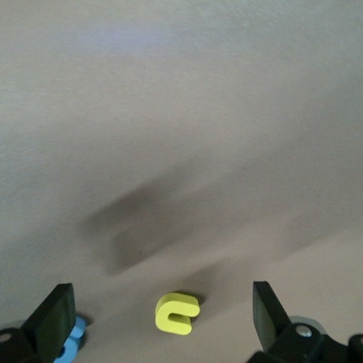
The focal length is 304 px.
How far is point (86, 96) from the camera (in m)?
0.147
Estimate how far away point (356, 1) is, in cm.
14.7
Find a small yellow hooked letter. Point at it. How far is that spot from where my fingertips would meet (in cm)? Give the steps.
Where the fingertips would meet: at (164, 286), depth ≈ 16.4 cm
Small yellow hooked letter: at (177, 313), depth ≈ 18.0 cm
Ahead = object depth − fingertip depth = 18.0 − 16.4 = 1.6 cm
Right of the fingertips ≈ 0.7 cm
Down from the fingertips ≈ 2.2 cm
Straight-line distance = √(ahead² + right² + down²) = √(1.6² + 0.7² + 2.2²) = 2.8 cm
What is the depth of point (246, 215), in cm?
17.5
